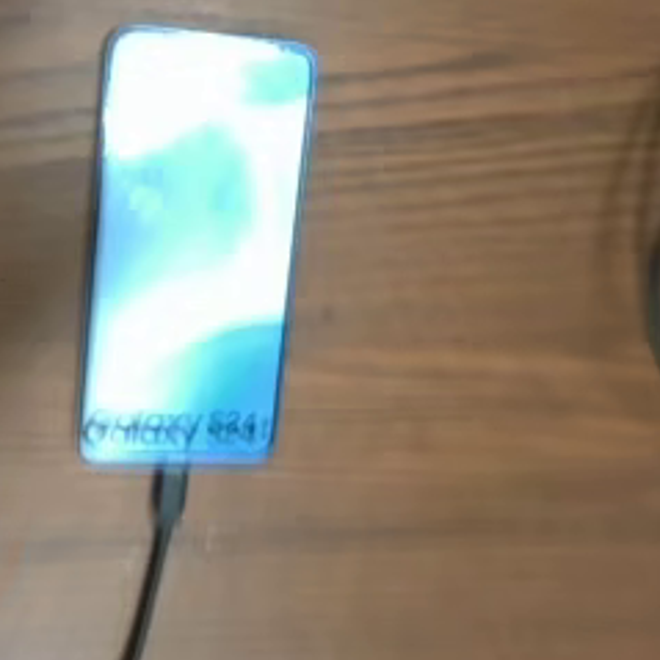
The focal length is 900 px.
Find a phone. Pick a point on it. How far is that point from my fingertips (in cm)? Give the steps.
Where the fingertips would meet: pixel (200, 540), depth ≈ 9.5 cm
Phone: pixel (202, 122), depth ≈ 31.7 cm
Forward = object depth − fingertip depth = 31.7 − 9.5 = 22.2 cm
Right of the fingertips ≈ -0.1 cm
Down from the fingertips ≈ -6.9 cm
Distance = √(forward² + right² + down²) = √(22.2² + (-0.1)² + (-6.9)²) = 23.2 cm
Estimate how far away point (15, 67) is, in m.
0.309
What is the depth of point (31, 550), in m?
0.336
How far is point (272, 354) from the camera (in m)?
0.337
